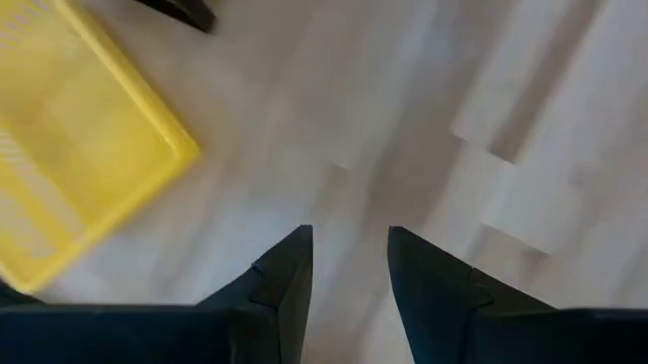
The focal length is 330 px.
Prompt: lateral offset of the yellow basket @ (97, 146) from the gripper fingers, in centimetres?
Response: left 16.0cm

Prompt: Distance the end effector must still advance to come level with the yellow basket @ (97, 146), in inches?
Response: about 4.4in

